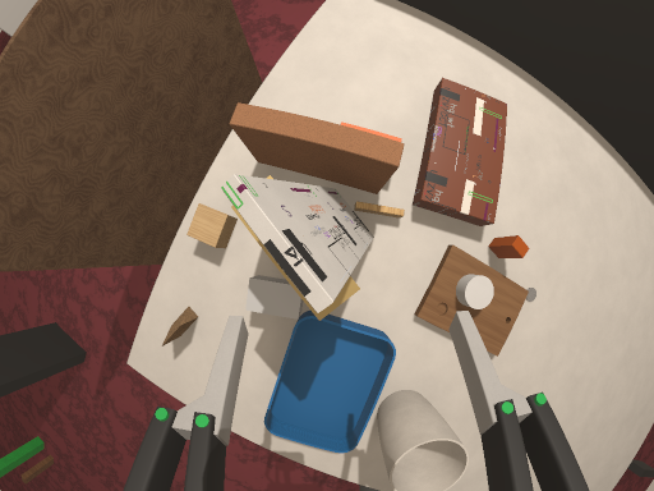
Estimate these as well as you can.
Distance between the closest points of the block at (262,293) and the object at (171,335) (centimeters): 8.7
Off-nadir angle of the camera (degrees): 2
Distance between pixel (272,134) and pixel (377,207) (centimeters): 16.3
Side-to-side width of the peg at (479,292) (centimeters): 4.3
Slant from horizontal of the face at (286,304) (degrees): 0
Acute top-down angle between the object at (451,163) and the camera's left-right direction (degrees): 75
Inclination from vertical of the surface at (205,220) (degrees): 90
